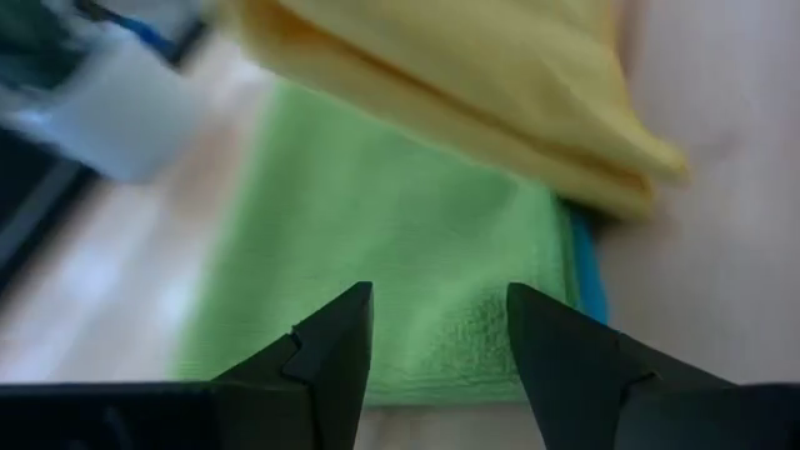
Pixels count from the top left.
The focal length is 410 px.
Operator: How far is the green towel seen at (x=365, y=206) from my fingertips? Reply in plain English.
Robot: Looks like 8.5 cm.
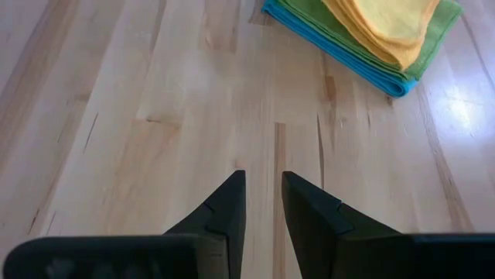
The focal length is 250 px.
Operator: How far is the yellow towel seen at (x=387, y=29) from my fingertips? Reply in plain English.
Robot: Looks like 23.5 cm.
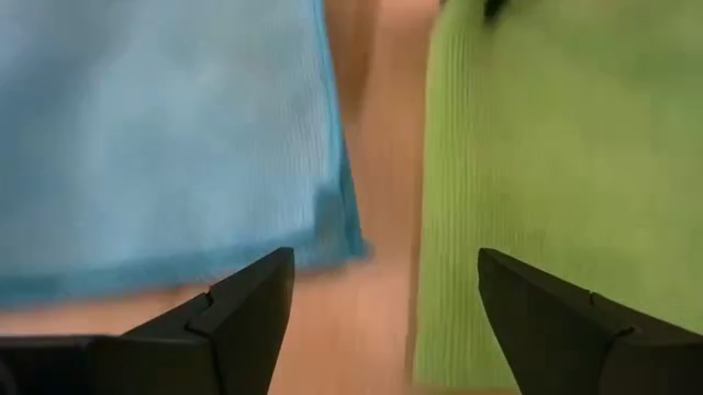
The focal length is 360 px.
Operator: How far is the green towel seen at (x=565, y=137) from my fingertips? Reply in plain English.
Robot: Looks like 12.0 cm.
